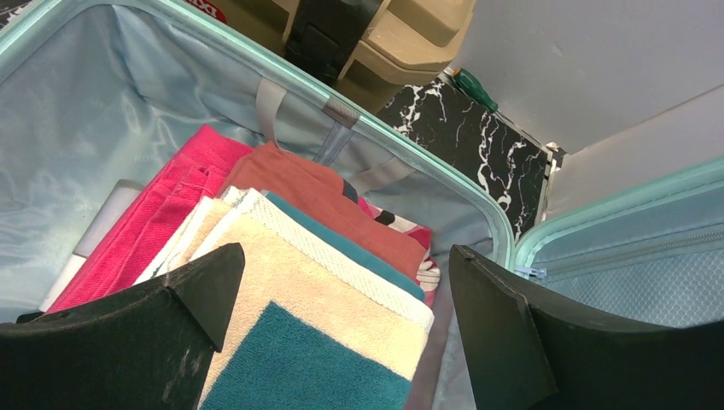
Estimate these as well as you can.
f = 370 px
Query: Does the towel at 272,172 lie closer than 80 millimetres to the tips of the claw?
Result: no
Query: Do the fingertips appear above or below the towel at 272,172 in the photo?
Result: below
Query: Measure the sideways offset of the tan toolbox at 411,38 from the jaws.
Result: right 47 millimetres
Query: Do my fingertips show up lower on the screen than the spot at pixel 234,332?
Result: no
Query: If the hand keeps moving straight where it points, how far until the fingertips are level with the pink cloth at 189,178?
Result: 112 millimetres
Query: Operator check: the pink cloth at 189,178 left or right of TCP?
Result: left
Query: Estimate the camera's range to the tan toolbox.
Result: 277 millimetres
